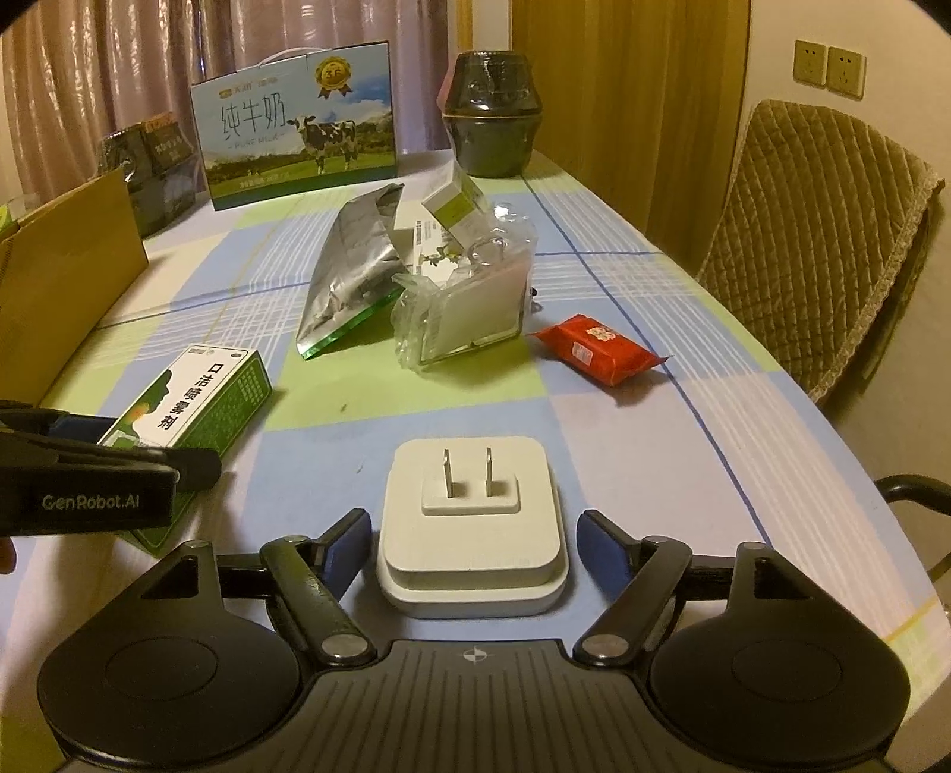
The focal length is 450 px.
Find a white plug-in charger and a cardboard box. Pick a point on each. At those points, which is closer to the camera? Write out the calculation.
White plug-in charger: pixel (474, 530), depth ≈ 12.3 cm
Cardboard box: pixel (209, 393), depth ≈ 18.8 cm
Compare the depths: 12.3 < 18.8
Answer: white plug-in charger
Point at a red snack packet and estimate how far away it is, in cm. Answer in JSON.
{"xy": [582, 342], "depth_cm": 22.2}
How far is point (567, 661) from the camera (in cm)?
5.5
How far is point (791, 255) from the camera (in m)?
0.577
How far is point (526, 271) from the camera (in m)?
0.221
